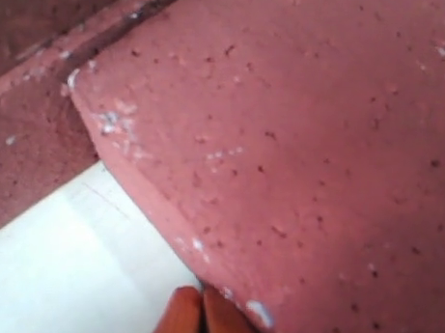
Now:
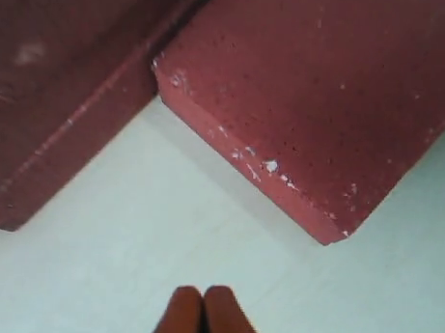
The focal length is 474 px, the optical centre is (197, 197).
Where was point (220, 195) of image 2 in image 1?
out of view
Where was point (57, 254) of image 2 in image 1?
out of view
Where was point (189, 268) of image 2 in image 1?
out of view
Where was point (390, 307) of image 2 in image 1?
out of view
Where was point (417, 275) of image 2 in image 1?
out of view
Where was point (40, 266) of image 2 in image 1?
out of view
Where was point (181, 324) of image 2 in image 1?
on the gripper
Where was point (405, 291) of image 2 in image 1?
out of view
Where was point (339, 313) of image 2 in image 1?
out of view
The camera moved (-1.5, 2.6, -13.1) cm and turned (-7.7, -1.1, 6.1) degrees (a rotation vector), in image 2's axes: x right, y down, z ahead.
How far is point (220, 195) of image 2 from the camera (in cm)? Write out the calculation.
Same point in image 1: out of view, so can't triangulate
Depth by eye ≈ 26.0 cm
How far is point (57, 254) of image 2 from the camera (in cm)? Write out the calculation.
Same point in image 1: out of view, so can't triangulate
Depth by eye ≈ 25.7 cm
